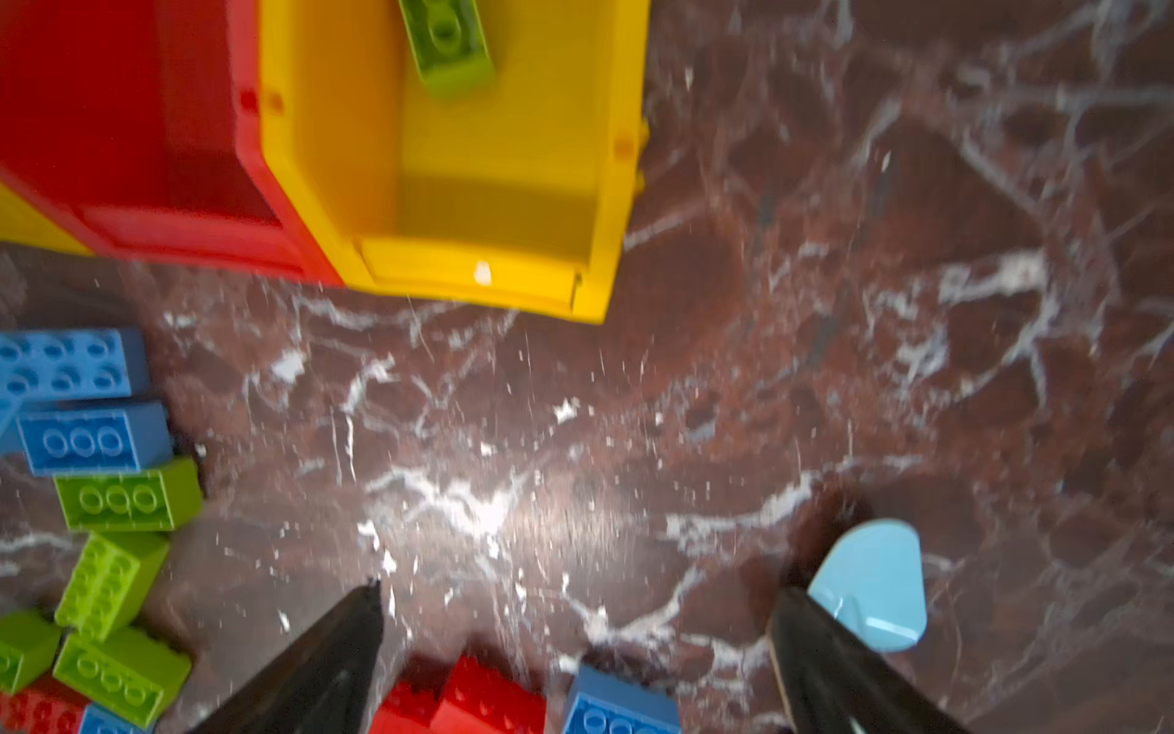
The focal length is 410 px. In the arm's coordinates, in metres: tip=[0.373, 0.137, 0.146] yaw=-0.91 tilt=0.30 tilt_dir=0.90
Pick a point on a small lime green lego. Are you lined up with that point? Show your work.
Small lime green lego: pixel (446, 37)
Spot straight below the gripper: (585, 418)
Offset right in the image ≈ -0.059 m
Offset up in the image ≈ 0.166 m
Image right, in the arm's axes = (cos(yaw), sin(yaw)) = (cos(-0.91), sin(-0.91)) = (0.614, -0.790)
Image up, in the arm's axes = (-sin(yaw), cos(yaw)) = (0.790, 0.614)
Move = offset right × image right + offset up × image up = -0.059 × (0.614, -0.790) + 0.166 × (0.790, 0.614) = (0.095, 0.149) m
New position = tip + move = (0.373, 0.137) + (0.095, 0.149) = (0.468, 0.286) m
Length of the move = √(0.095² + 0.149²) = 0.177 m
Lined up (within 0.02 m)? 0.177 ≥ 0.02, so no
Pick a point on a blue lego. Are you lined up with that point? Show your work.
Blue lego: pixel (92, 439)
Spot straight below the gripper: (585, 418)
Offset right in the image ≈ -0.269 m
Offset up in the image ≈ -0.007 m
Image right, in the arm's axes = (cos(yaw), sin(yaw)) = (cos(-0.91), sin(-0.91)) = (0.614, -0.790)
Image up, in the arm's axes = (-sin(yaw), cos(yaw)) = (0.790, 0.614)
Move = offset right × image right + offset up × image up = -0.269 × (0.614, -0.790) + (-0.007) × (0.790, 0.614) = (-0.171, 0.208) m
New position = tip + move = (0.373, 0.137) + (-0.171, 0.208) = (0.202, 0.345) m
Length of the move = √((-0.171)² + 0.208²) = 0.269 m
Lined up (within 0.02 m)? 0.269 ≥ 0.02, so no
